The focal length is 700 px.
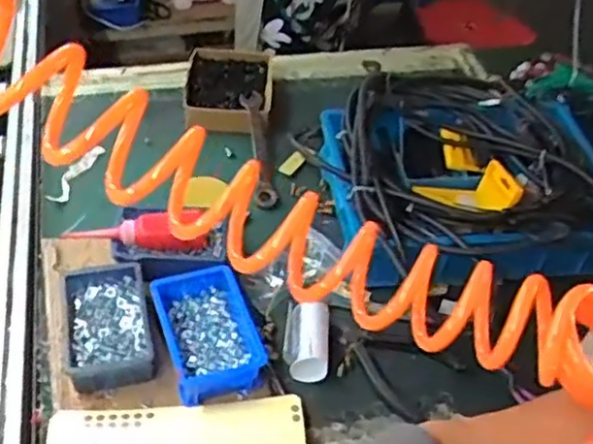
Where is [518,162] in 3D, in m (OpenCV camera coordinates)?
(0.313, -0.084, 1.008)

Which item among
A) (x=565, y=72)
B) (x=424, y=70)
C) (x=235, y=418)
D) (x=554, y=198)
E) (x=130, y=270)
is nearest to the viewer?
(x=235, y=418)

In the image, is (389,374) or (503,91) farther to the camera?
(503,91)

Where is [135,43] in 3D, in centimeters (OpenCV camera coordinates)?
(-50.0, -55.7, 215.2)

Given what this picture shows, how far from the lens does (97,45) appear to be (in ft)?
6.917

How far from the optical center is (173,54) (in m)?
2.280

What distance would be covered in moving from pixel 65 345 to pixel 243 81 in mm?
587

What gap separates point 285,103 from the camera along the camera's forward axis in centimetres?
123.1

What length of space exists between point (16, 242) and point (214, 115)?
0.362m

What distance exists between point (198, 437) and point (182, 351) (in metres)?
0.102

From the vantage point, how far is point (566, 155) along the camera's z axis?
0.985 metres

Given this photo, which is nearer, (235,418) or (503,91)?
(235,418)

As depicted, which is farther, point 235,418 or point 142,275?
point 142,275

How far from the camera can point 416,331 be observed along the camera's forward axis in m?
0.424

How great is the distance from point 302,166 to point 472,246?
1.026 ft

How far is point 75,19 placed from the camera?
1.988m

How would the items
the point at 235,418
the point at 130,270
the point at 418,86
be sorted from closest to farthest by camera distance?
the point at 235,418 → the point at 130,270 → the point at 418,86

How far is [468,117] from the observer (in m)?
1.058

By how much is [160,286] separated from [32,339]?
169 mm

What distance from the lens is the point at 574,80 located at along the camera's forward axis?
3.893 feet

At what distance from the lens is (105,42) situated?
2.110 m

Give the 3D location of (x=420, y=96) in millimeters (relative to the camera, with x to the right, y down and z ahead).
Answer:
(186, -189, 1063)

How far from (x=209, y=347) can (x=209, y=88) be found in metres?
0.525
